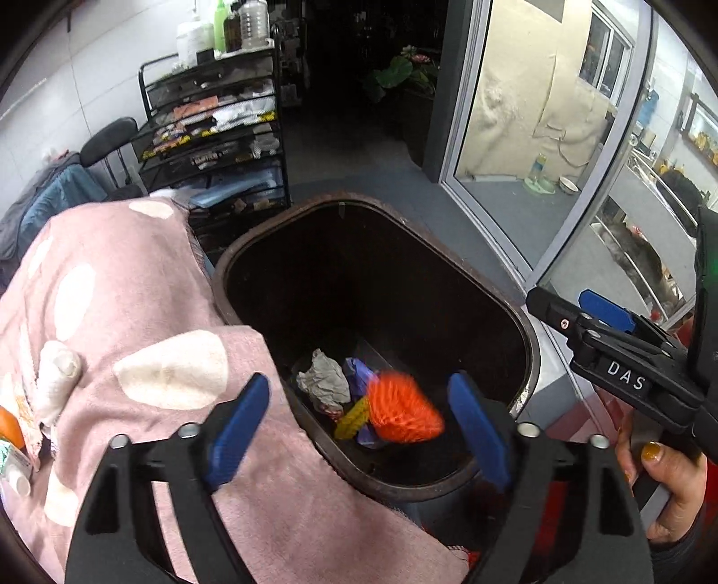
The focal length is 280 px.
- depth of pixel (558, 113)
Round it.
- 112 cm.
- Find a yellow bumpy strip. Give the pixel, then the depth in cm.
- (355, 418), 37 cm
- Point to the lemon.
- Not in frame.
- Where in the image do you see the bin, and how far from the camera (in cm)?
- (526, 332), 22 cm
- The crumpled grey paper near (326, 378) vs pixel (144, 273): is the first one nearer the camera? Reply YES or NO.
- NO.
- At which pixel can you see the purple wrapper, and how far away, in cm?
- (360, 371), 43 cm
